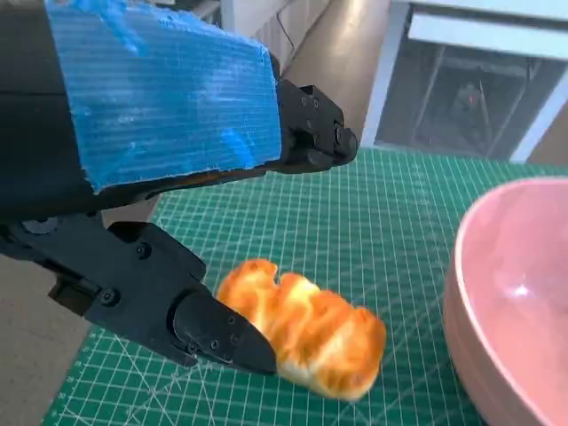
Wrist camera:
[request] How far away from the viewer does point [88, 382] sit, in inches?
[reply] Approximately 8.6 inches.
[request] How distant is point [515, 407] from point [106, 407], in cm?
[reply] Around 21.4 centimetres, point to point.
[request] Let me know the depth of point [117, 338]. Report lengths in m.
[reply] Looks like 0.238 metres.
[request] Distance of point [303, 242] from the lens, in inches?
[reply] It's about 11.9 inches away.
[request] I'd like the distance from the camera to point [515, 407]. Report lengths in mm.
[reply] About 133 millimetres from the camera.
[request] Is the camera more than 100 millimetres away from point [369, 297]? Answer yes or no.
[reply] yes
